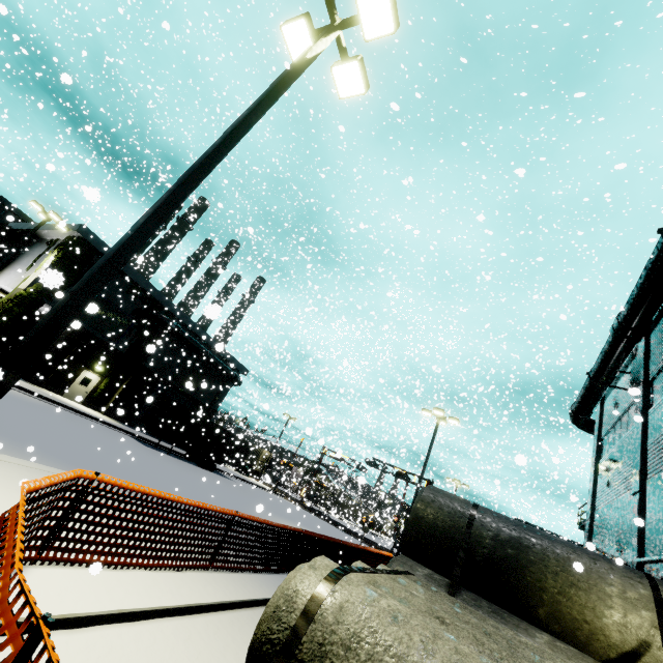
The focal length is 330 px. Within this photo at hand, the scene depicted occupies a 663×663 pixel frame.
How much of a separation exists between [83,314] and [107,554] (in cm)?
2639

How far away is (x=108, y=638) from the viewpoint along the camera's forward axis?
3.66m

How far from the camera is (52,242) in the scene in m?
26.2

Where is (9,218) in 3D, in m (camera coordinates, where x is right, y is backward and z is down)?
(-9.42, -9.70, -3.32)

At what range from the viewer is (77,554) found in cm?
439

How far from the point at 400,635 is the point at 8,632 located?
7.07ft

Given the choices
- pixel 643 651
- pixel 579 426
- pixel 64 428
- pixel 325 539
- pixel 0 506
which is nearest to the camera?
pixel 0 506

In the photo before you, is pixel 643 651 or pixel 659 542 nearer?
pixel 643 651

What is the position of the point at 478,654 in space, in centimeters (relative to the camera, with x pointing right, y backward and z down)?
(96, -217, 211)

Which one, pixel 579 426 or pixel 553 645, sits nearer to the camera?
pixel 553 645

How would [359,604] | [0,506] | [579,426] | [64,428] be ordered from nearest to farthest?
[359,604] → [0,506] → [64,428] → [579,426]

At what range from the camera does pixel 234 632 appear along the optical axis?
511cm

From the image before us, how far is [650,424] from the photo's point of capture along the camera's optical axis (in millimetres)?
13789

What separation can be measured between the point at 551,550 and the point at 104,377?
102ft

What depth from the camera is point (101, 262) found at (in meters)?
3.80

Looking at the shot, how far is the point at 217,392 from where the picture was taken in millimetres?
37719

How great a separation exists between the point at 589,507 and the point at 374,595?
78.5 ft

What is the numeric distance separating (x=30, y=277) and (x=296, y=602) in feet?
95.3

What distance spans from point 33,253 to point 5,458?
2786 cm

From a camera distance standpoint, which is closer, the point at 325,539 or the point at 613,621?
the point at 613,621

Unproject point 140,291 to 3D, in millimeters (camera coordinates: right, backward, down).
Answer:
(-16459, -28547, -3435)

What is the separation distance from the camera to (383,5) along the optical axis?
5.91 m

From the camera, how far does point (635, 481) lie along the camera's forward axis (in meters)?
13.5
